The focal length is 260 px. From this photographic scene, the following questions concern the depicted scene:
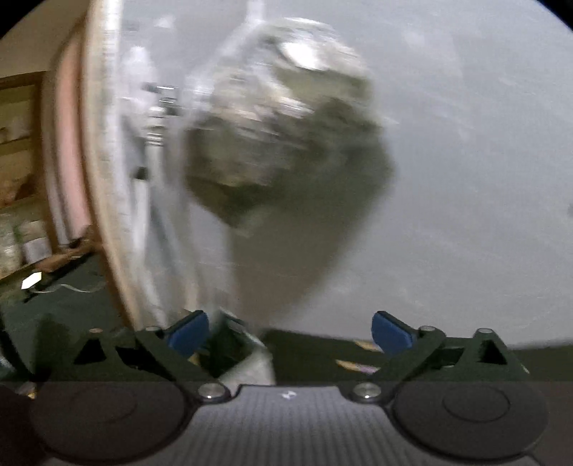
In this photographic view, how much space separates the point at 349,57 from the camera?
0.220 m

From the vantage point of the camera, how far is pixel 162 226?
587 mm

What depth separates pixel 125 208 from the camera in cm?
50.9

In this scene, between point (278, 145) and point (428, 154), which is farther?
point (428, 154)

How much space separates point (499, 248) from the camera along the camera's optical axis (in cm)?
29.2

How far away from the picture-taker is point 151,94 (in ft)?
1.280

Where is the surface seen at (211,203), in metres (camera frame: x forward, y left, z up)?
(0.312, 0.094, 0.052)

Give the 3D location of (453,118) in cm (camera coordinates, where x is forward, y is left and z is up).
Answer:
(27.3, -21.8, 17.0)

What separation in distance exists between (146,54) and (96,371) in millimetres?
715

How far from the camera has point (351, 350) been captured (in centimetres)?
43.0

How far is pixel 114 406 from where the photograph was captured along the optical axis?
0.040 meters

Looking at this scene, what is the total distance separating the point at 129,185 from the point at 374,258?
525 millimetres

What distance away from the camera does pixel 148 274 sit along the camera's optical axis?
1.848 ft

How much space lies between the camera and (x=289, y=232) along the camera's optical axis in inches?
17.69

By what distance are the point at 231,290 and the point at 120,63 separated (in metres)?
0.614

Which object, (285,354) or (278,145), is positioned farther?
(285,354)

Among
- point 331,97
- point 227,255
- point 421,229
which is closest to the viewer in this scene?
point 331,97

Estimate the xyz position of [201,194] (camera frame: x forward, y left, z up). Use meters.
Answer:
(0.302, 0.105, 0.062)

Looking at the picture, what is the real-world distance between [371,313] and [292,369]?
163 millimetres

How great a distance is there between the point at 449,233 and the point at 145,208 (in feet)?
1.742

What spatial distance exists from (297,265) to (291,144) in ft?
0.806

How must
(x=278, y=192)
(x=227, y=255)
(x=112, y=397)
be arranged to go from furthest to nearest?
(x=227, y=255) → (x=278, y=192) → (x=112, y=397)
